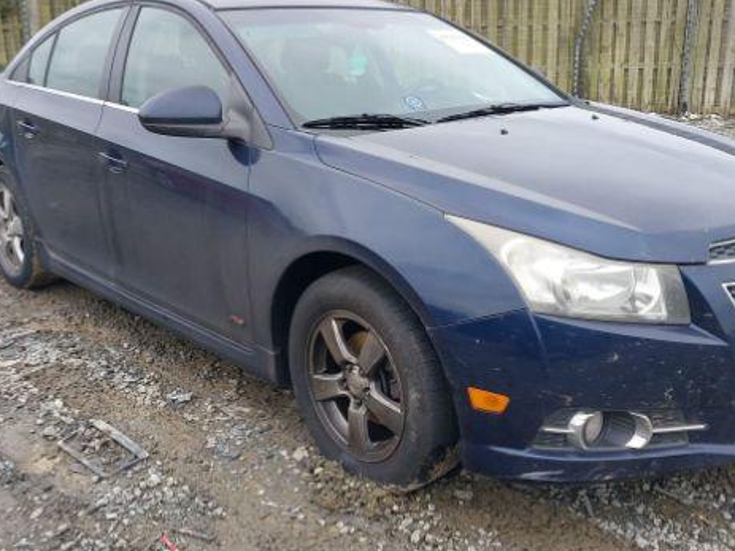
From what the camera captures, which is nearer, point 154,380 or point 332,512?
point 332,512

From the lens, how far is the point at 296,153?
2950 mm

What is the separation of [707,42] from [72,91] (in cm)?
959

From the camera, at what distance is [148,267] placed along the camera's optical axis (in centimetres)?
368

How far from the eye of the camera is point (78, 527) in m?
2.82

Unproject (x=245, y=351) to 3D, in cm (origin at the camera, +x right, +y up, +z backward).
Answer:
(-48, -30, -328)

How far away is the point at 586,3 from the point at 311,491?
10373 millimetres

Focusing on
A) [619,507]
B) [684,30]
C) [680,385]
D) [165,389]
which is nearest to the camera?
[680,385]

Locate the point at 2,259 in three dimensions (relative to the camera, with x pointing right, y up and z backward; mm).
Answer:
(-2210, 99, -5161)

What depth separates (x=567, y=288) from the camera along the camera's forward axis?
2.34 m

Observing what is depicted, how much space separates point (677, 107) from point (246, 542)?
10598 mm

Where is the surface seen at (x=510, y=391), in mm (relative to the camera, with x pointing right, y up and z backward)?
(417, -338, -2419)

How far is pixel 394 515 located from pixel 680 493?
997mm

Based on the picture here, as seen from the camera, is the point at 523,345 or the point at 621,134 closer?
the point at 523,345

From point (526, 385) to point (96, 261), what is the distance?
97.8 inches

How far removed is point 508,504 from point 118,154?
7.26 ft

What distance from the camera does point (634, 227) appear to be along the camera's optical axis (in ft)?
7.81

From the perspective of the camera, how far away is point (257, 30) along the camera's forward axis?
3.44 m

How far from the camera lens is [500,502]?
288 centimetres

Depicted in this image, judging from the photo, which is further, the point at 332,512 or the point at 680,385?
the point at 332,512

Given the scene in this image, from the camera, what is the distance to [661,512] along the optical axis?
2.78 meters

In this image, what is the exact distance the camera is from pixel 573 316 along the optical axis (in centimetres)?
233

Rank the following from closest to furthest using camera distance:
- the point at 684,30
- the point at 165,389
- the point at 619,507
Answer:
1. the point at 619,507
2. the point at 165,389
3. the point at 684,30
